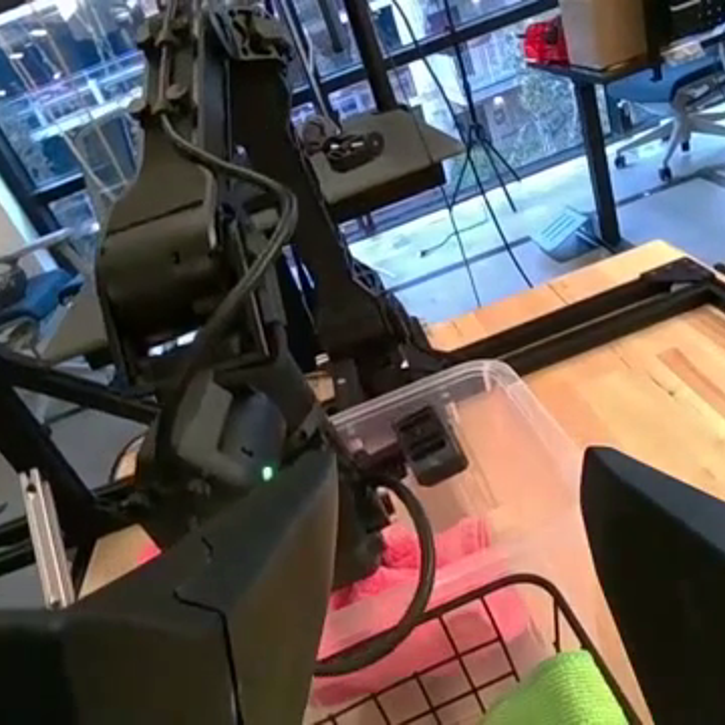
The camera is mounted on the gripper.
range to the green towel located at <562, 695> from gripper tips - 21.2 cm.
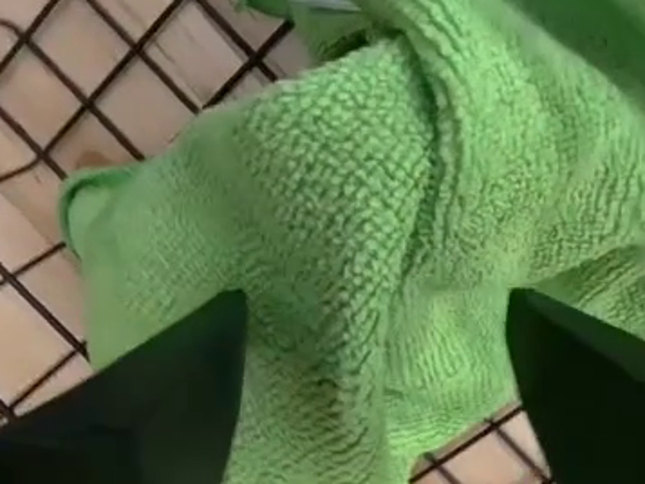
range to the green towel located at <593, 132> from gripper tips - 5.1 cm.
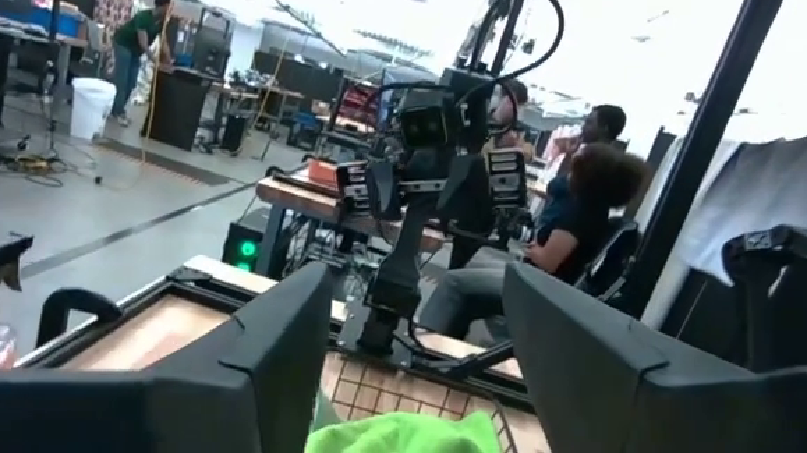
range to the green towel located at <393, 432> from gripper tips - 37.6 cm.
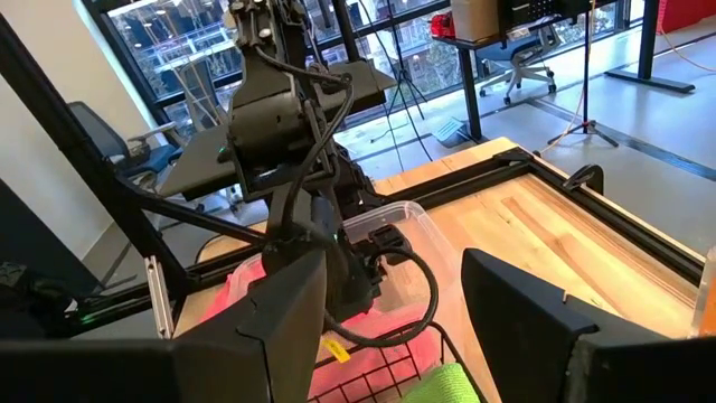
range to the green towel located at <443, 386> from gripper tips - 21.3 cm.
